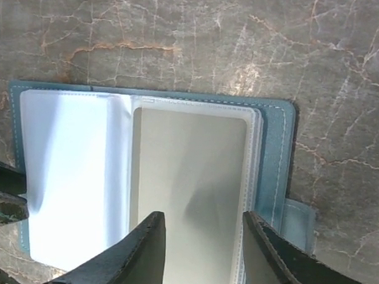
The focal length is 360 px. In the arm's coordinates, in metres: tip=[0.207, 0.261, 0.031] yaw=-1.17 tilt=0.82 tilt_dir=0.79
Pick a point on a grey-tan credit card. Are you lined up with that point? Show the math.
Grey-tan credit card: at (188, 168)
Going straight down, the gripper lands at: (219, 209)
Offset right in the image ≈ -0.015 m
Offset up in the image ≈ 0.018 m
Image right, in the arm's axes = (cos(yaw), sin(yaw)) = (cos(-1.17), sin(-1.17)) = (0.390, -0.921)
Image up, in the arm's axes = (-sin(yaw), cos(yaw)) = (0.921, 0.390)
Move = offset right × image right + offset up × image up = -0.015 × (0.390, -0.921) + 0.018 × (0.921, 0.390) = (0.011, 0.021) m
Target = tip + move = (0.207, 0.261) + (0.011, 0.021) = (0.218, 0.282) m
Length of the move = √(0.011² + 0.021²) = 0.024 m
Lined up (within 0.02 m)? 0.024 ≥ 0.02, so no
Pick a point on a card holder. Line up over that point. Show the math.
Card holder: at (277, 154)
Going straight down, the gripper lands at: (219, 209)
Offset right in the image ≈ 0.025 m
Offset up in the image ≈ 0.025 m
Image right, in the arm's axes = (cos(yaw), sin(yaw)) = (cos(-1.17), sin(-1.17)) = (0.390, -0.921)
Image up, in the arm's axes = (-sin(yaw), cos(yaw)) = (0.921, 0.390)
Move = offset right × image right + offset up × image up = 0.025 × (0.390, -0.921) + 0.025 × (0.921, 0.390) = (0.033, -0.013) m
Target = tip + move = (0.207, 0.261) + (0.033, -0.013) = (0.240, 0.248) m
Length of the move = √(0.033² + (-0.013)²) = 0.035 m
Lined up already (within 0.02 m)? 0.035 ≥ 0.02, so no
